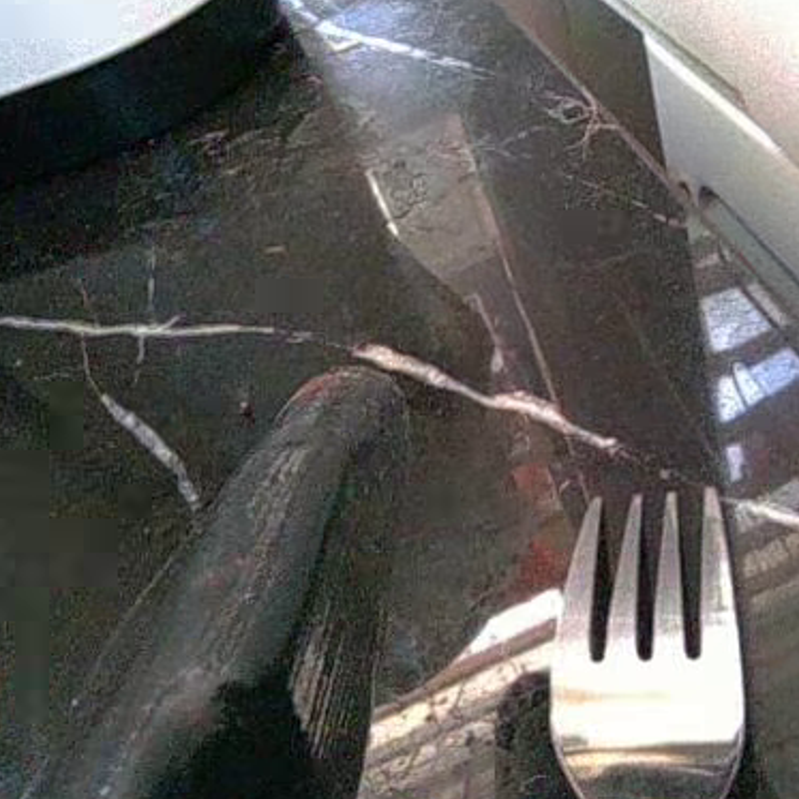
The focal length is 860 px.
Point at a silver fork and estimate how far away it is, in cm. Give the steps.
Location: (645, 731)
Edge pixels: (551, 682), (741, 673)
Apparent size = sqrt((741 - 551)**2 + (682 - 673)**2) = 190 px
Actual size ~ 2.5 cm
Depth = focal length * actual size / apparent size = 860 * 2.5 / 190 = 11.3 cm
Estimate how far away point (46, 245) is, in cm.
25.9
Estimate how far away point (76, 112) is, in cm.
28.0
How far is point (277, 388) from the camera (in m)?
0.18
